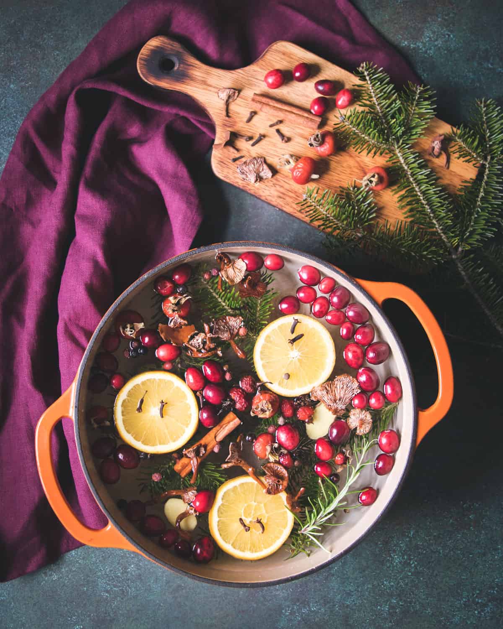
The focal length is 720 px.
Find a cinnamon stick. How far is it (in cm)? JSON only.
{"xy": [286, 111], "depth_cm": 66.0}
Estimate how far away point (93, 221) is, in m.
0.673
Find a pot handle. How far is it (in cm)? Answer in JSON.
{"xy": [55, 487], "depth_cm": 60.1}
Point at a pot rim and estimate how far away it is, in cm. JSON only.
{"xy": [106, 323], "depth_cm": 60.2}
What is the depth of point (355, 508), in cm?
63.5
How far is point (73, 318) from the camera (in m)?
0.669
